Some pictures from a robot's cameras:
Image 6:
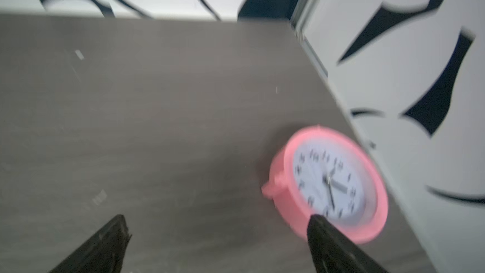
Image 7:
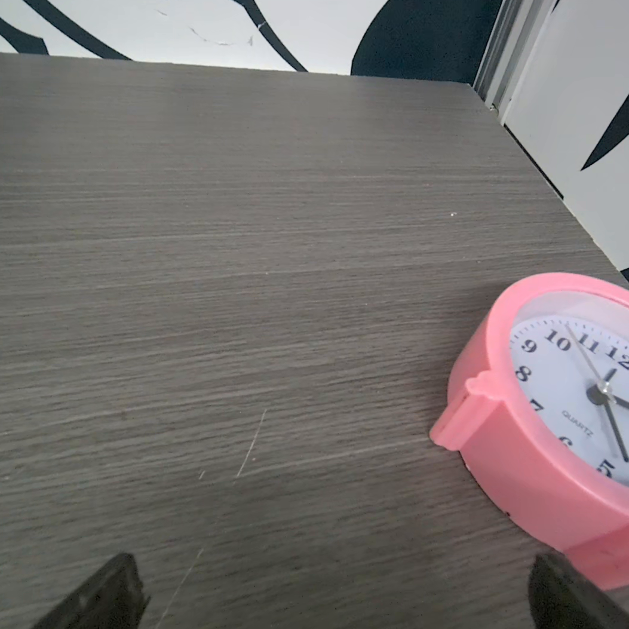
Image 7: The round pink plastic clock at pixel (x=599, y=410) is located 116 mm from the end effector's fingertips.
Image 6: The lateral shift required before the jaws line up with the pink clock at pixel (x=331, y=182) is 110 mm right.
